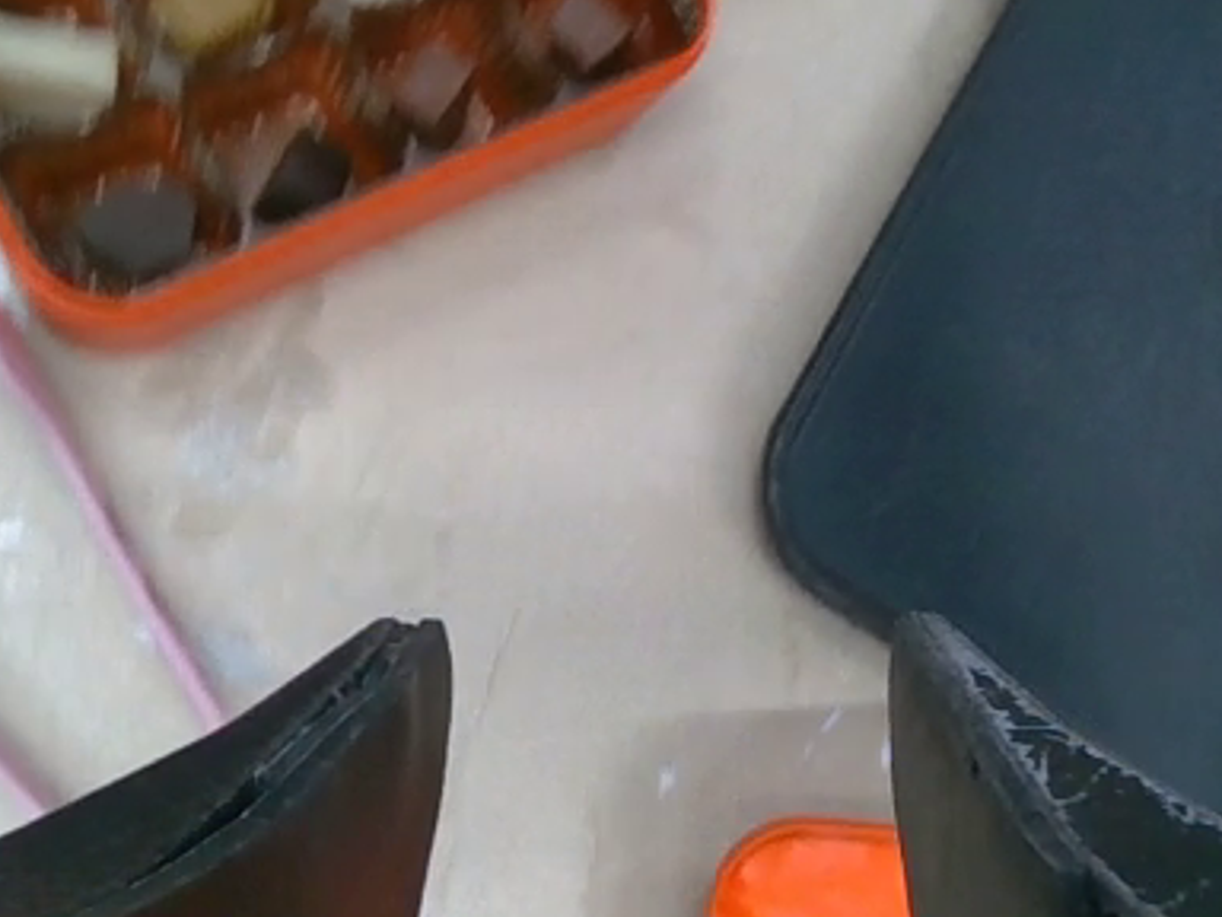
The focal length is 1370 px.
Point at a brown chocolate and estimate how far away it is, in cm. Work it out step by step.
Position in the image: (138, 221)
Endpoints: (77, 229), (195, 229)
Size in pixels = 195 - 77 = 118 px
Physical size ~ 2.7 cm
Depth = focal length * physical size / size in pixels = 1370 * 2.7 / 118 = 31.3 cm
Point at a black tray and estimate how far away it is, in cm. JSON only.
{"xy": [1124, 434], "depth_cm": 46.6}
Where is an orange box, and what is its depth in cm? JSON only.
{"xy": [103, 316], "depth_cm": 29.2}
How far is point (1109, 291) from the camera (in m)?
0.470
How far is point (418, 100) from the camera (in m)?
0.343
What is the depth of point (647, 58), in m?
0.369
